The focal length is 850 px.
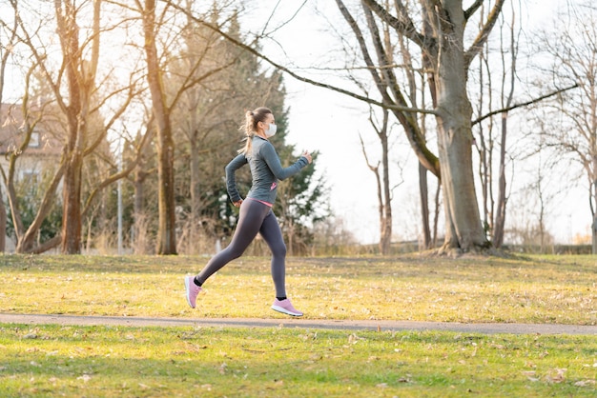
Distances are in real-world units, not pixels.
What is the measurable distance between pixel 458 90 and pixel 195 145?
1953 centimetres

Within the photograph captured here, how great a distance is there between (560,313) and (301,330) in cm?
433

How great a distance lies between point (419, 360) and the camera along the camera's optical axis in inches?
266

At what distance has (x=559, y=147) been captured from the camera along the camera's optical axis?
131ft

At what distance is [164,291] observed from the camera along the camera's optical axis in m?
13.1

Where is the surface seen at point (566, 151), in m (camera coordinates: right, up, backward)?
(12.65, 2.23, -40.28)

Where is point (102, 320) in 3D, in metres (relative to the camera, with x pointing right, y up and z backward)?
(-2.23, -1.39, -9.73)

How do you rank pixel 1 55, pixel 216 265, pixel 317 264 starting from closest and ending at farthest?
1. pixel 216 265
2. pixel 317 264
3. pixel 1 55

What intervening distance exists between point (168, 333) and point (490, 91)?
29.2 meters

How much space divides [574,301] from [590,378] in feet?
22.1

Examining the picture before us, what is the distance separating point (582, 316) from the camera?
35.4ft

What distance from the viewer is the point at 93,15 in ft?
70.9

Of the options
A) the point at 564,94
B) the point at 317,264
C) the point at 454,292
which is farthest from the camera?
the point at 564,94

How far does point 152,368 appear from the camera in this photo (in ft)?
20.5

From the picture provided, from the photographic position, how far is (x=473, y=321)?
33.4 ft

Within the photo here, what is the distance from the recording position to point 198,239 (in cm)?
2952

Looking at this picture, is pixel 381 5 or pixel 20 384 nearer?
pixel 20 384

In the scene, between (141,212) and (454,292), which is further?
(141,212)

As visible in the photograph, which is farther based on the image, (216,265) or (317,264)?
(317,264)

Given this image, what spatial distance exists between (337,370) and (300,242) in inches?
1121

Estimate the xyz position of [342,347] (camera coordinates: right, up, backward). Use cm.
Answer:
(38, -127, -731)

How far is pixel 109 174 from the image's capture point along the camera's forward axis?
4159 centimetres

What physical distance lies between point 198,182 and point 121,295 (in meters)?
25.9
